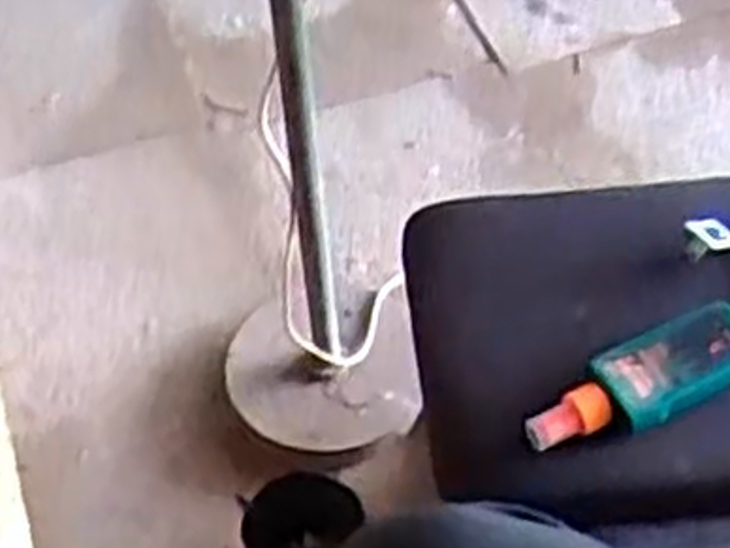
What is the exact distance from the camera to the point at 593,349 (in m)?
0.84

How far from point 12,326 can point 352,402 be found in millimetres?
312

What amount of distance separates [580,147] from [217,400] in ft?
1.45

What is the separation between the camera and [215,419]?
3.701ft

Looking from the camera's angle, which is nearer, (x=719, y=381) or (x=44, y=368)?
(x=719, y=381)

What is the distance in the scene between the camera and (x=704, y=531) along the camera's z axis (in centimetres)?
79.0

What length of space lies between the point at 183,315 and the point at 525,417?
50.3 centimetres

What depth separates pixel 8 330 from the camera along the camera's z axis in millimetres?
1200

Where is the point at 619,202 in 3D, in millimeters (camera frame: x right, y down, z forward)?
(172, -48, 906)

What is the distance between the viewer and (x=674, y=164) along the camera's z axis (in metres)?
1.31

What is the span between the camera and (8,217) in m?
1.25

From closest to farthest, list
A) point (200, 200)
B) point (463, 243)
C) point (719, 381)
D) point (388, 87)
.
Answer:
1. point (719, 381)
2. point (463, 243)
3. point (200, 200)
4. point (388, 87)

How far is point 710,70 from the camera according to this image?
1.38 meters

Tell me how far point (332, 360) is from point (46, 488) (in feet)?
0.80

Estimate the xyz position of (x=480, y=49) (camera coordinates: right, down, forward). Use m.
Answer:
(0.120, -0.233, 1.412)

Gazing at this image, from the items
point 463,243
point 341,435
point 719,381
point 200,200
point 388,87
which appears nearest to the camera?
point 719,381

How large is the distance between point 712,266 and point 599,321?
8.4 centimetres

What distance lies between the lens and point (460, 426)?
802 millimetres

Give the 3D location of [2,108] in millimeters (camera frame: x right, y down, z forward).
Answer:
(-336, -154, 1302)

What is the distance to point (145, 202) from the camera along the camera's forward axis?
1.27 m

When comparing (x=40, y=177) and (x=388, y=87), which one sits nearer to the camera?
(x=40, y=177)

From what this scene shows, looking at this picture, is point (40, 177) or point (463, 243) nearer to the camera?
point (463, 243)

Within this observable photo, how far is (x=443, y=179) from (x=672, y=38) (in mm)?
312
